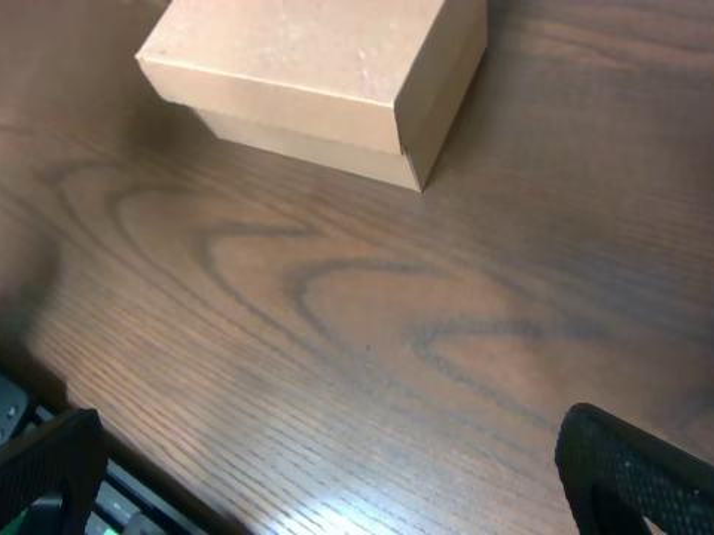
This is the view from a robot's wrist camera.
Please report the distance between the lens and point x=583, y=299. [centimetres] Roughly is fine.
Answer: 29
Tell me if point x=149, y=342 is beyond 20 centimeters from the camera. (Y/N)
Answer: Y
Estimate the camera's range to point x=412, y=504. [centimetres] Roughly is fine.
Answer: 28
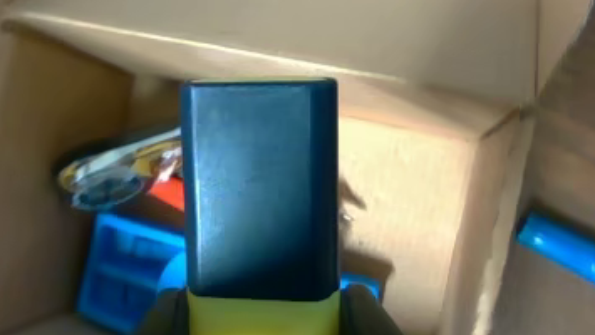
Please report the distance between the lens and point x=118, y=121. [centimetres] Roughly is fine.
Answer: 29
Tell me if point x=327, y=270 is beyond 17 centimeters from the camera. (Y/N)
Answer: N
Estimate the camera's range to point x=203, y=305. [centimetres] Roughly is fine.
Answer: 8
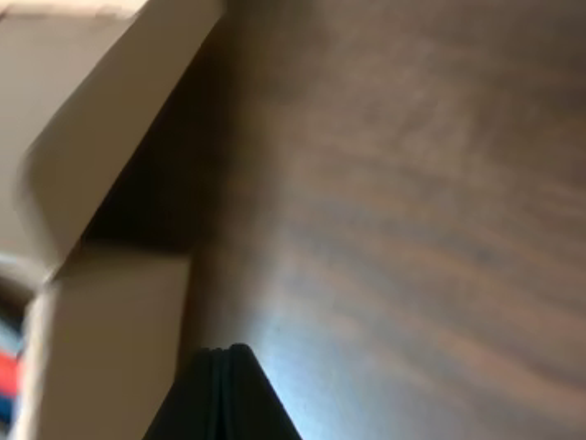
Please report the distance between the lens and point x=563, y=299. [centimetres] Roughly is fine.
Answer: 20
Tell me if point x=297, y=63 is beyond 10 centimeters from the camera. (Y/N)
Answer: Y
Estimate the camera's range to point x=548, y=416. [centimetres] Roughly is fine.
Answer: 21
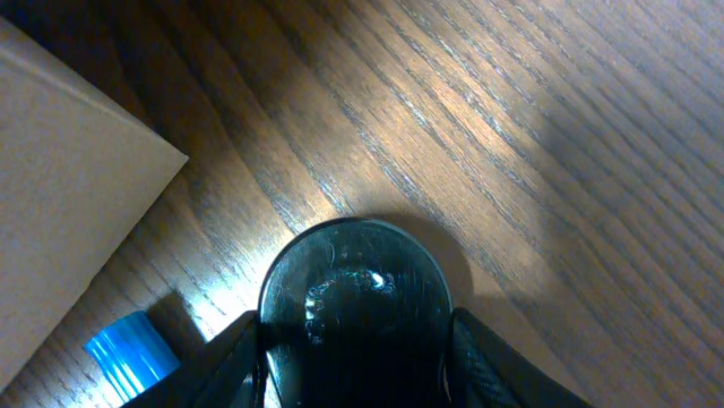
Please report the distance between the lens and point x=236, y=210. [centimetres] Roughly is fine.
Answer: 11
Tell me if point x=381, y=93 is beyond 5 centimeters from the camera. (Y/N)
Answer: Y
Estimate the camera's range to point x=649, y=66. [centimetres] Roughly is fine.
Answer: 11
